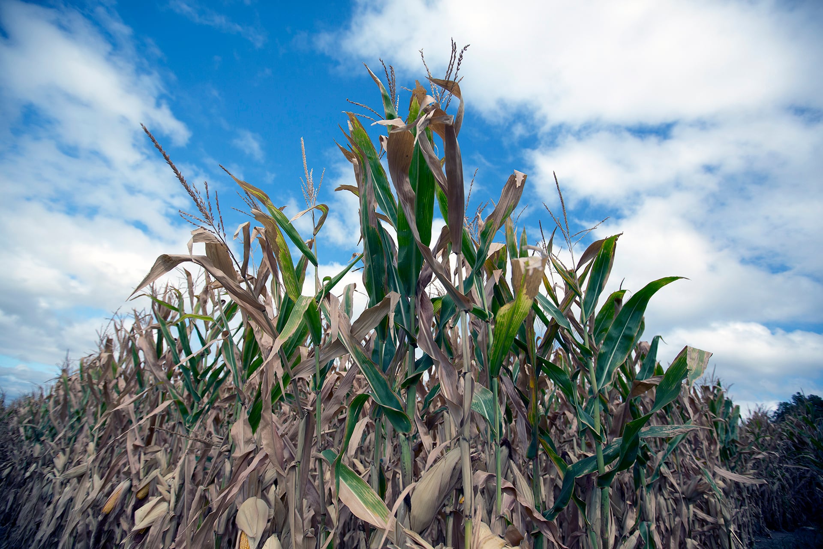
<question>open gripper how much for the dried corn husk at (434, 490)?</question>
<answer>0.07 m</answer>
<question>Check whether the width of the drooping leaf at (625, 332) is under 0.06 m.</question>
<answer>no</answer>
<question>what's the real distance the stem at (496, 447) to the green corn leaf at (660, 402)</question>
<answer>0.51 m</answer>
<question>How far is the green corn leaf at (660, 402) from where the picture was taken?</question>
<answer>1.34 m</answer>
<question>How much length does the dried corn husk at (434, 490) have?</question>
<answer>0.21 m</answer>
